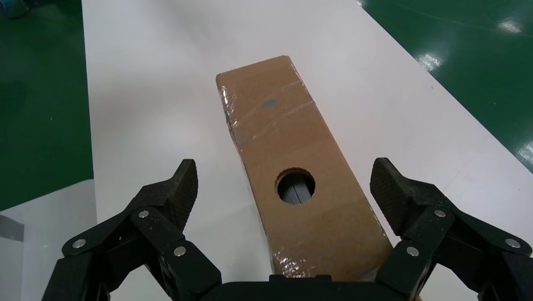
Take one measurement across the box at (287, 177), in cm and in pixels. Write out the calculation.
Physical size ≈ 5.0 cm
Opposite edges: (251, 189), (345, 159)
Apparent size = √((345 − 251)² + (189 − 159)²) = 99 px
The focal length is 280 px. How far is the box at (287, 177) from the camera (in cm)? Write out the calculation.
Depth = focal length × physical size ÷ apparent size = 280 × 5.0 ÷ 99 = 14.1 cm
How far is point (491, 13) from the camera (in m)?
1.429
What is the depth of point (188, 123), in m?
0.464
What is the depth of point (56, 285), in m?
0.072
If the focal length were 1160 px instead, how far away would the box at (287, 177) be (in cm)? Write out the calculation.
Depth = focal length × physical size ÷ apparent size = 1160 × 5.0 ÷ 99 = 58.6 cm
